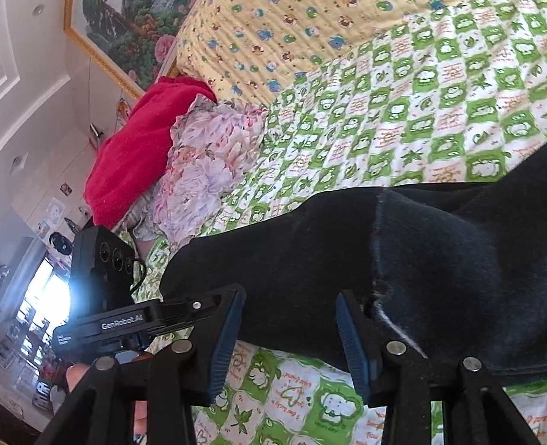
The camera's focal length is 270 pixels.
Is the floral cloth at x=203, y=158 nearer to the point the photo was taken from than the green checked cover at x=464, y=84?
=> no
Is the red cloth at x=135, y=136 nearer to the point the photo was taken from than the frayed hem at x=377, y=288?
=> no
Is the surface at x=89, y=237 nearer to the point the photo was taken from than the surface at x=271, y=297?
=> yes
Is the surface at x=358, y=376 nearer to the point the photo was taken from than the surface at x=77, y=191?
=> yes
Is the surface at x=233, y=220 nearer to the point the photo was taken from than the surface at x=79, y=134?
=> yes
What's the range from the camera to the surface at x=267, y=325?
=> 21.1 cm
